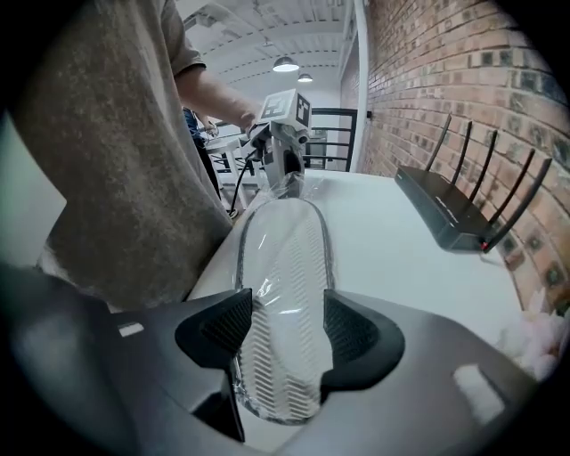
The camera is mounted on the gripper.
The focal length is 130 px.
Need depth of the ribbed sole at (283, 258) from the camera.
A) 0.257 m
B) 0.175 m
C) 0.377 m
Answer: B) 0.175 m
Let me know the depth of the point at (373, 134).
A) 0.568 m
B) 1.054 m
Answer: B) 1.054 m
Checking: how far is the point at (386, 280) from my camera right now?
A) 0.261 m
B) 0.501 m
C) 0.136 m
Answer: C) 0.136 m
How long would a straight line from the point at (403, 265) to the ribbed sole at (283, 258) be?
A) 0.089 m
B) 0.166 m
Answer: B) 0.166 m
